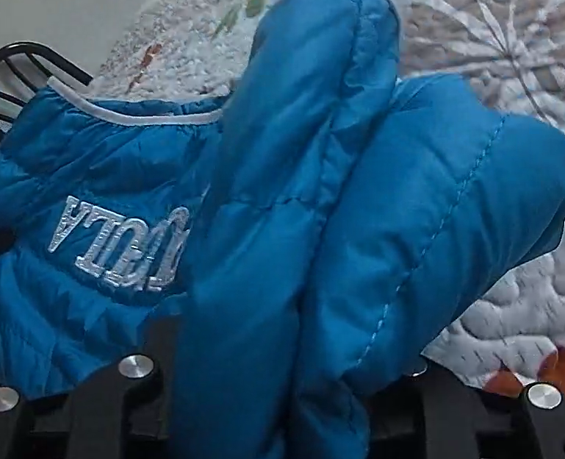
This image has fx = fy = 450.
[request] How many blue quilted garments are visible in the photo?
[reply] There is one blue quilted garment visible.
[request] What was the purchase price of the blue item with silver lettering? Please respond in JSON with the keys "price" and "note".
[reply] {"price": null, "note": "The purchase price cannot be determined from the photo."}
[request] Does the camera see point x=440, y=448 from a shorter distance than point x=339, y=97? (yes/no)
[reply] yes
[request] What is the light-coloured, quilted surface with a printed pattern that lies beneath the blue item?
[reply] It appears to be a quilted bed covering, such as a bedspread.
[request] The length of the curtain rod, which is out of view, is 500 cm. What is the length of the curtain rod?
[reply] 500 cm.
